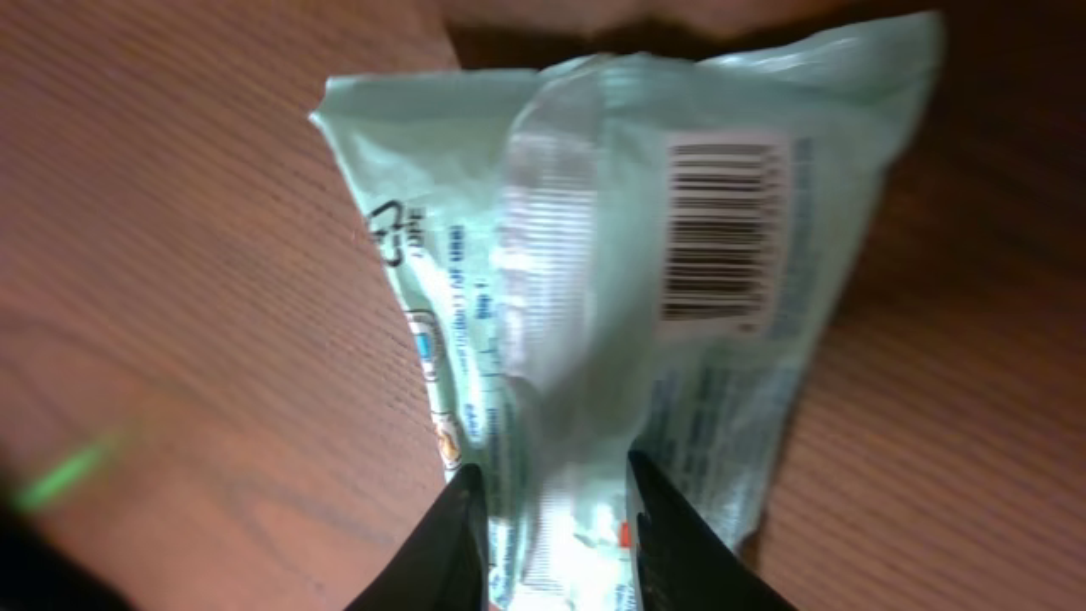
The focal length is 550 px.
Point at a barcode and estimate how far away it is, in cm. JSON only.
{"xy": [730, 167], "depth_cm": 8.0}
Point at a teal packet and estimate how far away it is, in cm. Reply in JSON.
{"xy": [616, 202], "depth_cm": 8.3}
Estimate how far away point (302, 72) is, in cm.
10.8
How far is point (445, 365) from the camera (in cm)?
9.6
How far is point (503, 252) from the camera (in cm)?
8.7
